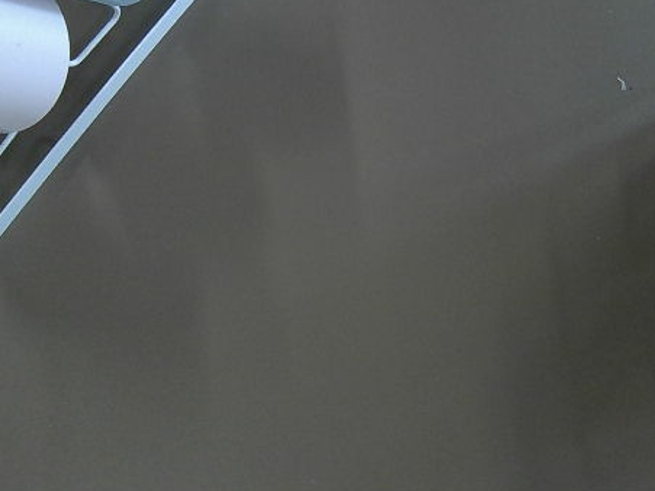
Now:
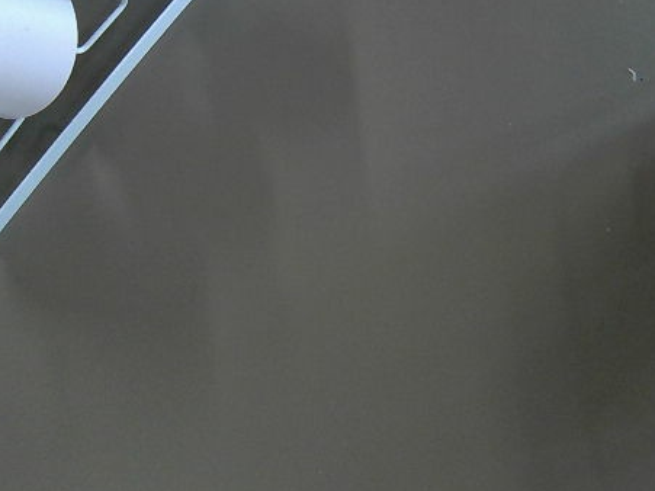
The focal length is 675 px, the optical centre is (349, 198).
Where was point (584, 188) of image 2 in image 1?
[574, 197]
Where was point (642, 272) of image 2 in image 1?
[633, 280]
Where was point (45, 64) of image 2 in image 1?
[37, 78]
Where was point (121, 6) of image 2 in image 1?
[113, 20]
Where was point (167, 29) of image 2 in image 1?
[160, 41]
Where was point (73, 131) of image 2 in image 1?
[66, 143]
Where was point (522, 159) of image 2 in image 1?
[512, 168]
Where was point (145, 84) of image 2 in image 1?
[138, 96]
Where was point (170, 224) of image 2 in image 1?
[163, 235]
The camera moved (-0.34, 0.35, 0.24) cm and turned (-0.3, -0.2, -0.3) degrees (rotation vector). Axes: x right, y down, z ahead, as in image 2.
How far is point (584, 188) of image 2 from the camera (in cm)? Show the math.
Same point in image 1: (574, 197)
Lens distortion: small
With the camera's turn undone = (574, 197) rotated by (0.3, 0.2, 0.3) degrees = (577, 195)
Parallax in x = 577 - 584 = -7 px, too small to triangulate
Depth ≈ 37.6 cm
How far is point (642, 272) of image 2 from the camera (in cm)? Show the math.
Same point in image 1: (633, 280)
Lens distortion: small
With the camera's turn undone = (633, 280) rotated by (0.3, 0.2, 0.3) degrees = (635, 278)
Parallax in x = 635 - 642 = -7 px, too small to triangulate
Depth ≈ 36.8 cm
